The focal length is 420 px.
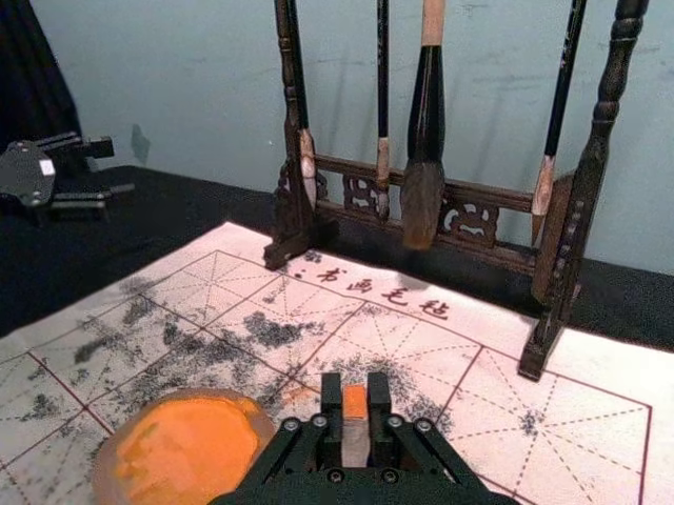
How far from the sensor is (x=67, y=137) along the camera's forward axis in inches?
14.19

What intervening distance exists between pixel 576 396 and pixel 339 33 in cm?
40.5

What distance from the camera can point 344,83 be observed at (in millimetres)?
467

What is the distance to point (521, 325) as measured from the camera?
1.032 ft

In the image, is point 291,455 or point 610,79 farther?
point 610,79

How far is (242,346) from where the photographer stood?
32.2 centimetres

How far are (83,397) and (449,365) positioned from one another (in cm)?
25.6

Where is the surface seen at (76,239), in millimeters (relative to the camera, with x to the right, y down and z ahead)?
(-327, -17, 521)

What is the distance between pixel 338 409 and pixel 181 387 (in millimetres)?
185

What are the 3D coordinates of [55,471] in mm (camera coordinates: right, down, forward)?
(-164, 129, 241)

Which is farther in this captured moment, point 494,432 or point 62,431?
point 62,431

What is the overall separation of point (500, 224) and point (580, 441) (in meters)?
0.239

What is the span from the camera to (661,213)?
34.3cm

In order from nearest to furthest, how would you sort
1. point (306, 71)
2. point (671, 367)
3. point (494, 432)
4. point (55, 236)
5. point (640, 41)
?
point (494, 432) → point (671, 367) → point (640, 41) → point (306, 71) → point (55, 236)

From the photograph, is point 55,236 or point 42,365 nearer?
point 42,365

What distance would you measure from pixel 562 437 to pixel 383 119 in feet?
0.776

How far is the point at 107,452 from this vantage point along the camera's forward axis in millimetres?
233

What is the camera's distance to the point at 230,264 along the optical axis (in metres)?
0.436

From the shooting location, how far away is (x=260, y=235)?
487mm

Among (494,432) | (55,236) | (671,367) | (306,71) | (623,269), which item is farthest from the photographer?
(55,236)

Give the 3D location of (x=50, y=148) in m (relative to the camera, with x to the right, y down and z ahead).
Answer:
(-0.241, -0.088, 0.348)

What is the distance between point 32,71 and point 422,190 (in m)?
0.836

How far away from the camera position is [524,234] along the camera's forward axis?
413 mm
